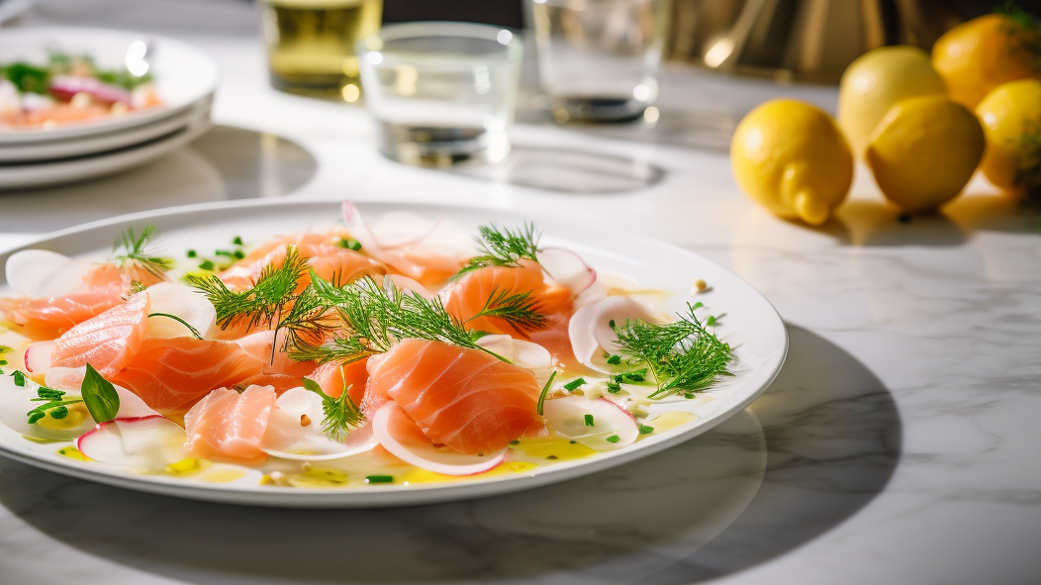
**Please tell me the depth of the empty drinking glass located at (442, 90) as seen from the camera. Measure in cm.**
111.3cm

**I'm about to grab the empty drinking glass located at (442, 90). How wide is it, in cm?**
8.4cm

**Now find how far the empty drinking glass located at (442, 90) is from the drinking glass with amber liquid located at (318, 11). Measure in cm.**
14.2cm

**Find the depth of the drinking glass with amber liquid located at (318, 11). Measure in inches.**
47.8in

